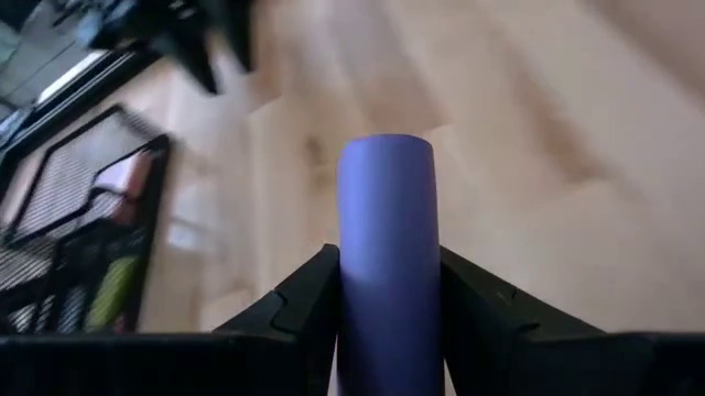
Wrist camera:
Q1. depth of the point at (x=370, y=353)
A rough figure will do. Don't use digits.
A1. Seventy-eight millimetres.

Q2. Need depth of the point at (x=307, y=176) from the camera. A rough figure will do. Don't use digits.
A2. Two hundred fifteen millimetres.

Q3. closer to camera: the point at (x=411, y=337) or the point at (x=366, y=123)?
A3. The point at (x=411, y=337).

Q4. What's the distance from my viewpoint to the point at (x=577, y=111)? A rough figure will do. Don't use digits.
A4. One hundred fifty-three millimetres.

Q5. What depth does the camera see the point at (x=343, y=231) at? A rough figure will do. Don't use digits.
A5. Ninety-one millimetres.

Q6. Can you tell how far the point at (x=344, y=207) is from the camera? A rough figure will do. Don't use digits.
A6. Ninety-one millimetres.

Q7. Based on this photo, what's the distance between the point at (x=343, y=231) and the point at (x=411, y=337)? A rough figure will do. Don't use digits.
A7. Thirty millimetres.

